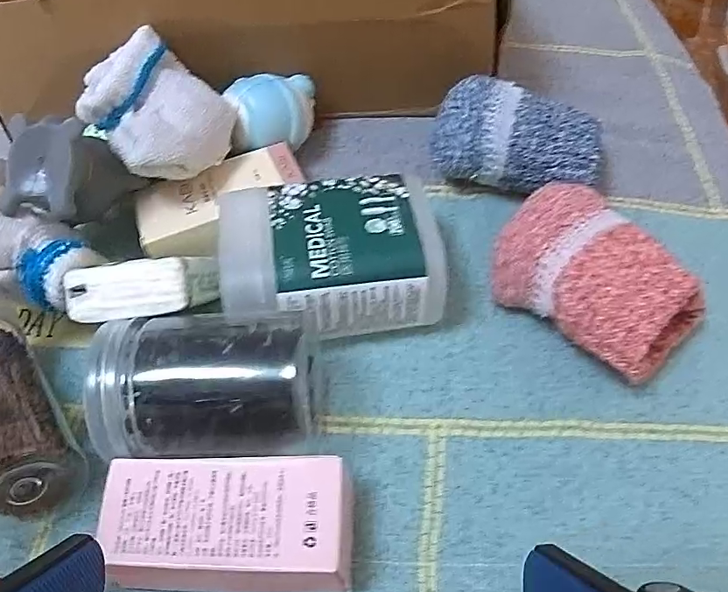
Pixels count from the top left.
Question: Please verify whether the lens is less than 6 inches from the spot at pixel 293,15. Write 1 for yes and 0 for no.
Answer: 0

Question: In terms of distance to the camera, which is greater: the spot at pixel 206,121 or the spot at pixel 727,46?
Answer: The spot at pixel 727,46

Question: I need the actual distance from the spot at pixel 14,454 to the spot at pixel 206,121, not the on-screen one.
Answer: 6.2 inches

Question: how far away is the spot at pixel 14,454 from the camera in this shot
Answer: 7.5 inches

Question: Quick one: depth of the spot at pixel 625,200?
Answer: 11.8 inches

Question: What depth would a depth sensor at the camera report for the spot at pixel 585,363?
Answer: 9.6 inches

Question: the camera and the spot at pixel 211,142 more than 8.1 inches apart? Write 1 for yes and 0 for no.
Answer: 1

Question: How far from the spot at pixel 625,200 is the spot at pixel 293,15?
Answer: 7.1 inches

